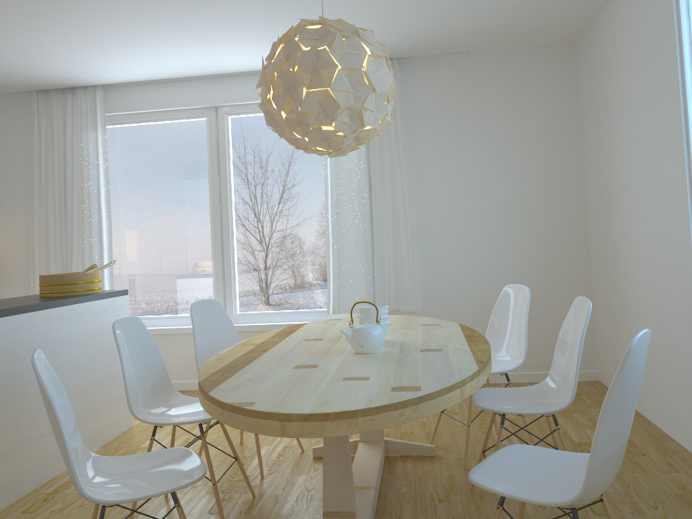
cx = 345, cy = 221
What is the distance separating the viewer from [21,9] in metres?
3.62

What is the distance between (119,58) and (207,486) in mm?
3217

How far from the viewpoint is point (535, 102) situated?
4.89 metres

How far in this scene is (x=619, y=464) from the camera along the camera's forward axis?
1644mm

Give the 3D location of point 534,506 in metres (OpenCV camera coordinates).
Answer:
(0.82, 1.24, 2.60)

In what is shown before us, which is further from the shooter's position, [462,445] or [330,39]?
[462,445]

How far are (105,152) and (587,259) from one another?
4.22 m

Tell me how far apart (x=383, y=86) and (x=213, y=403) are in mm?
1499

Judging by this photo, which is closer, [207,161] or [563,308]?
[563,308]

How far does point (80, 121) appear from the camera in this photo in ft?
17.4

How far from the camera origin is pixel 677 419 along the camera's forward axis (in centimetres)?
327

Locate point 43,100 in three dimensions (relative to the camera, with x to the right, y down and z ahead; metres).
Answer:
(-2.72, -1.09, 5.39)

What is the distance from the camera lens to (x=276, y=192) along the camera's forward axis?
5228mm

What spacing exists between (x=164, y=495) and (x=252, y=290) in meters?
2.42

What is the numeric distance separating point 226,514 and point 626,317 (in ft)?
9.34

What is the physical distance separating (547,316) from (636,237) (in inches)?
50.7

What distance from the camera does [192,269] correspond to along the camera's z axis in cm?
530

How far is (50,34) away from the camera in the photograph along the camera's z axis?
4.05m

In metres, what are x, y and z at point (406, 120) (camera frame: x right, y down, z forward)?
(0.51, -0.85, 5.01)

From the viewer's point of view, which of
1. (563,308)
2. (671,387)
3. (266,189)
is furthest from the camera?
(266,189)

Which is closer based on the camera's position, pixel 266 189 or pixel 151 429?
pixel 151 429

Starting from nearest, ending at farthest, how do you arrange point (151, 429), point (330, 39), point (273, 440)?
1. point (330, 39)
2. point (273, 440)
3. point (151, 429)

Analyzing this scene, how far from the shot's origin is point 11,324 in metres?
2.99
